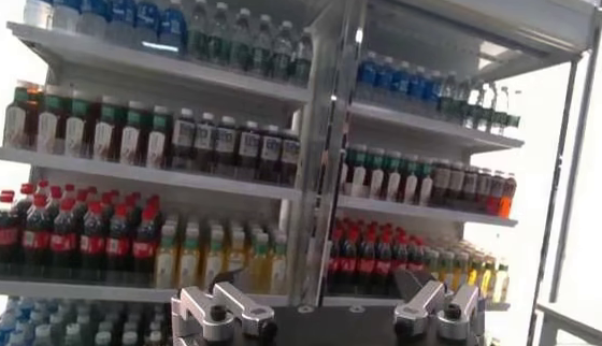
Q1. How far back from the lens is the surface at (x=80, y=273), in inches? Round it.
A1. 40

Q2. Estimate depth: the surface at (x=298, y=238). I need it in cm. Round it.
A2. 120

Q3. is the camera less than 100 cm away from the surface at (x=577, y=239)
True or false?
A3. False.

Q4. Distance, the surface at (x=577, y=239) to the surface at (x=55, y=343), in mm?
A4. 3140

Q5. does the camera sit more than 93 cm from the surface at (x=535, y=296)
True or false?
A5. True.

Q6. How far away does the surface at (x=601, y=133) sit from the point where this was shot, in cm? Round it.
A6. 254

